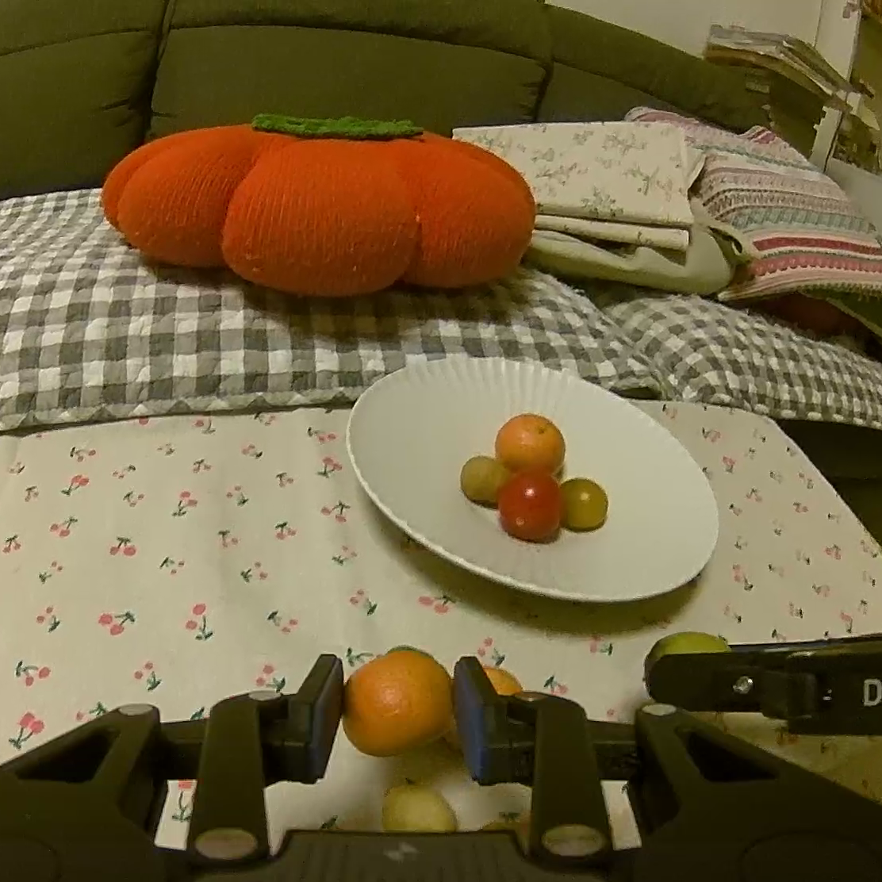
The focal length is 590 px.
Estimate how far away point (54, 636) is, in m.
0.232
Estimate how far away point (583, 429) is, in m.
0.371
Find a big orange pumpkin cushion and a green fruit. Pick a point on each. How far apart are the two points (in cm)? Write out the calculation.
Big orange pumpkin cushion: at (308, 207), depth ≈ 32.2 cm
Green fruit: at (585, 500), depth ≈ 31.3 cm
Gap across the image ≈ 24.1 cm
Depth gap = 32.2 - 31.3 = 0.9 cm
Straight-line distance = √(gap across the image² + depth gap²) = √(24.1² + 0.9²) = 24.1 cm
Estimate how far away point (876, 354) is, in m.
0.628
